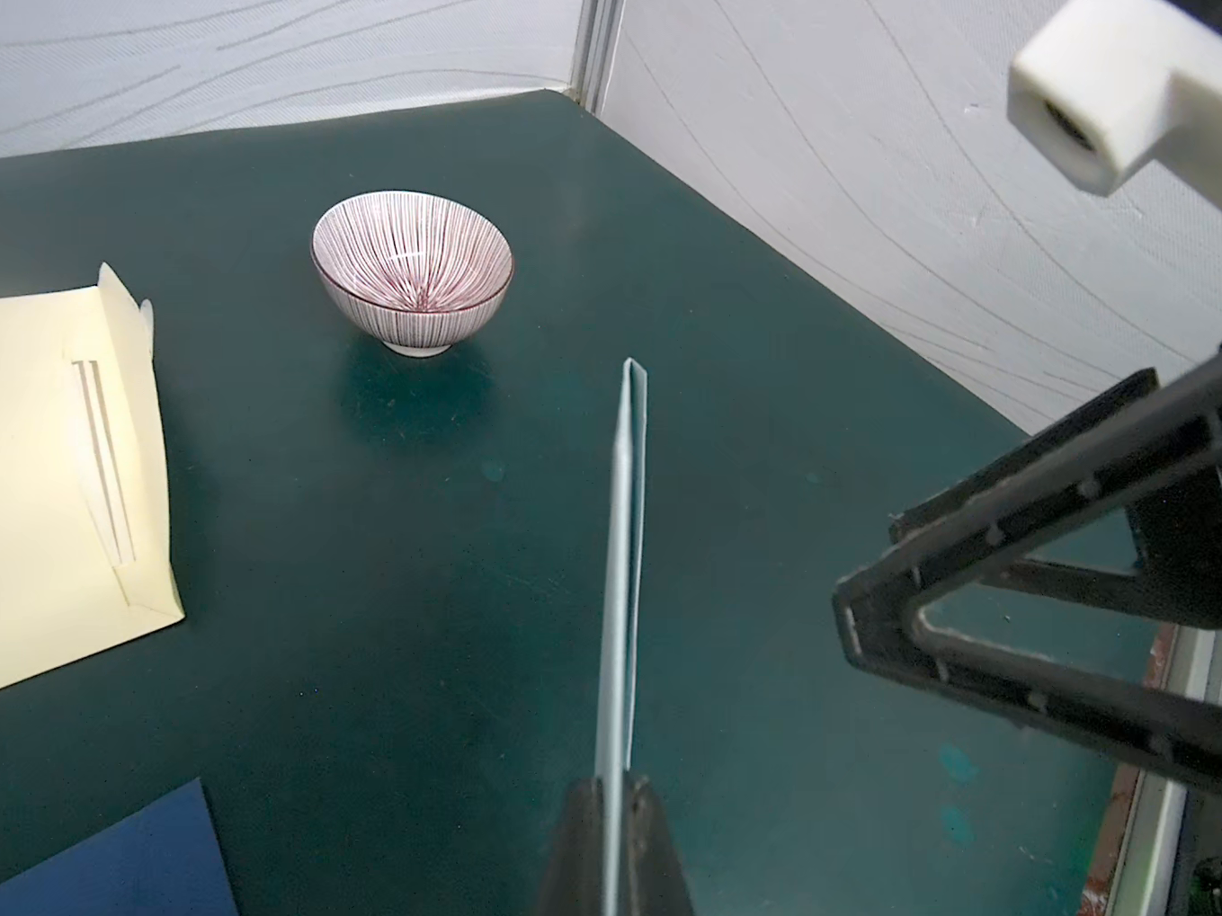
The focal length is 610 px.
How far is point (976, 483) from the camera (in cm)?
12.6
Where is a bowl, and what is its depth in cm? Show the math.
Pixel: (412, 258)
Edges: (329, 209), (489, 318)
Span in the image = √((489 − 329)² + (318 − 209)²) = 194 px
True span ≈ 11.5 cm
Distance = focal length × true span ÷ span in the image = 610 × 11.5 ÷ 194 = 36.2 cm
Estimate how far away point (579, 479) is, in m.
0.350
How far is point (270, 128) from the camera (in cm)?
49.6
